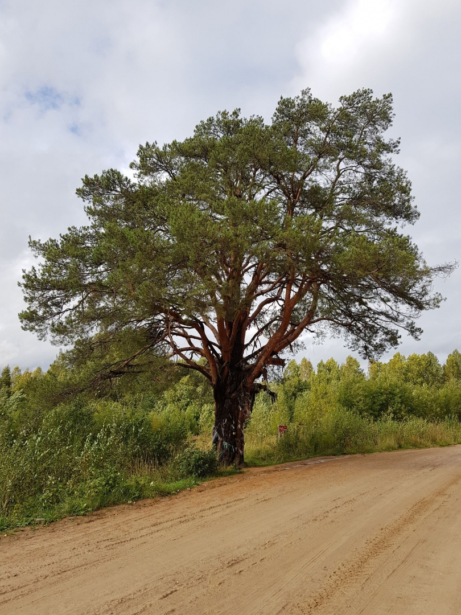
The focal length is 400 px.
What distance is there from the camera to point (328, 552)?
13.8 feet

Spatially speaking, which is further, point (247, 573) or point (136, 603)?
point (247, 573)

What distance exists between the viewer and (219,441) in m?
12.1

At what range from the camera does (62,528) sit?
5.70 m

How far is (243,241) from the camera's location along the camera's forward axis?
926cm

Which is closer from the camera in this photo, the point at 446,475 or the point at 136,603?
the point at 136,603

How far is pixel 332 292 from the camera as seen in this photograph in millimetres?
11930

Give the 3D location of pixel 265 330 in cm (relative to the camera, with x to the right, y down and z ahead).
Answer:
(132, 87, 1505)

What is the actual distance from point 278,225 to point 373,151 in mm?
4312

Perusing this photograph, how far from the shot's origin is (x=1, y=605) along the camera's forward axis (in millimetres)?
3285

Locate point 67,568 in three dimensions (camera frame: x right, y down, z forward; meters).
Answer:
(-1.66, 2.65, 4.05)

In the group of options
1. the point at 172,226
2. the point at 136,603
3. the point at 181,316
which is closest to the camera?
the point at 136,603

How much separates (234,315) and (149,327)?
329cm

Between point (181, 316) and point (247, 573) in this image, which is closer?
point (247, 573)

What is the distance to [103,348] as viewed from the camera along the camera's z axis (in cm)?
1249

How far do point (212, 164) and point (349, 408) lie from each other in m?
16.9

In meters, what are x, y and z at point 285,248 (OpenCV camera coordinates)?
(1.33, -1.42, 9.58)

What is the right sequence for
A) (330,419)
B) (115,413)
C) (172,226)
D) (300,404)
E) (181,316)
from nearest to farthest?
1. (172,226)
2. (181,316)
3. (115,413)
4. (330,419)
5. (300,404)

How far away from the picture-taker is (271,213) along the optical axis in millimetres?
9492

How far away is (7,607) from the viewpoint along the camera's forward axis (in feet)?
10.7

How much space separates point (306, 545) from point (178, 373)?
31.4 feet

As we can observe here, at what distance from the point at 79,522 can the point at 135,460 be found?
11.6ft

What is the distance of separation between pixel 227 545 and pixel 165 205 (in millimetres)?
7891
